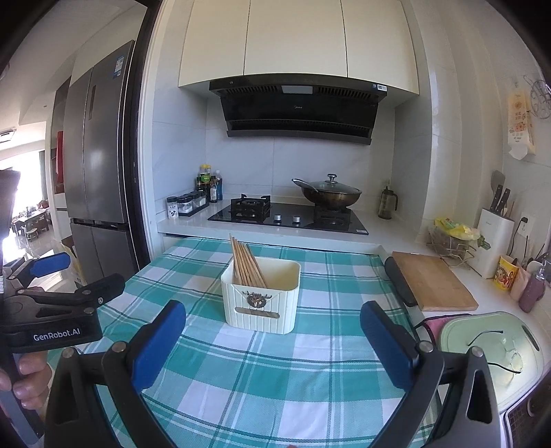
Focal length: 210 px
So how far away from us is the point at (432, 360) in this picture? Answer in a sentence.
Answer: In camera coordinates, the point at (432, 360) has a depth of 56 millimetres.
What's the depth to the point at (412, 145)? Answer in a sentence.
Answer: The point at (412, 145) lies at roughly 845 millimetres from the camera.
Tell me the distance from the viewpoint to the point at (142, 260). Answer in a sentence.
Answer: In camera coordinates, the point at (142, 260) has a depth of 950 millimetres.
